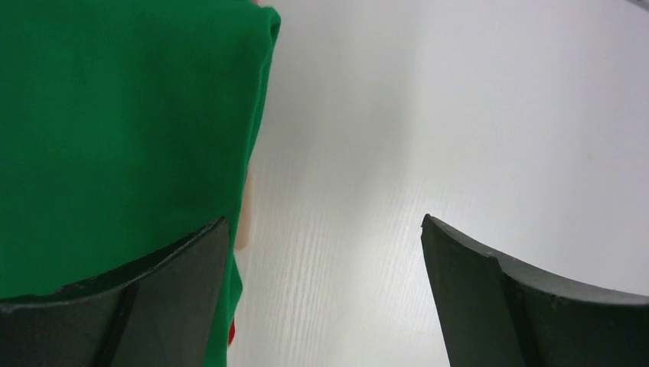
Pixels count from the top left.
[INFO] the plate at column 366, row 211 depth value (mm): no plate in this image
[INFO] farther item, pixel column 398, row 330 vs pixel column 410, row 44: pixel column 398, row 330
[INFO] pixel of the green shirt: column 115, row 122
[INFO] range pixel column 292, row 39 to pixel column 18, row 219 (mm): 181
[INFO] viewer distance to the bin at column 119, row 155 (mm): no bin in view
